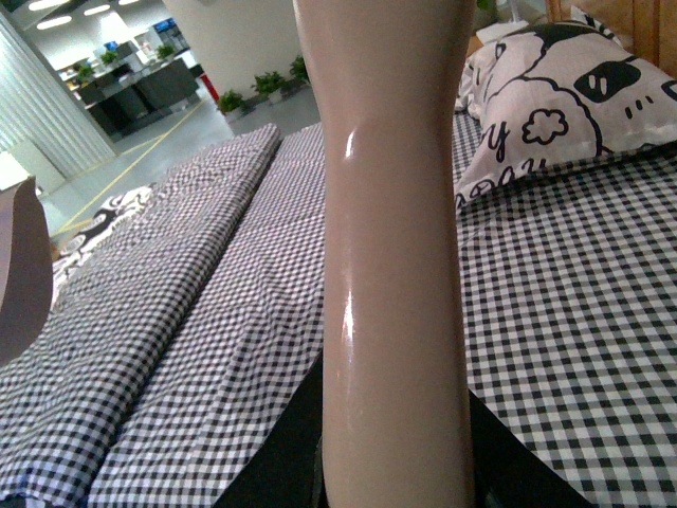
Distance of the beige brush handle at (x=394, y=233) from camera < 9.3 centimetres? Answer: yep
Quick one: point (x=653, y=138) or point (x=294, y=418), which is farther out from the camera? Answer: point (x=653, y=138)
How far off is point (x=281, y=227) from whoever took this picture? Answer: 111.2 centimetres
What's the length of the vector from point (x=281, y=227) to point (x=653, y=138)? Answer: 79.5 centimetres
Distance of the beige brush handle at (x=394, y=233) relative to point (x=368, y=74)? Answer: 3.1 centimetres
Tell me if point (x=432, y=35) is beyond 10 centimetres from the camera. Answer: nope
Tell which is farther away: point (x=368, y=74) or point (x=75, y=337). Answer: point (x=75, y=337)
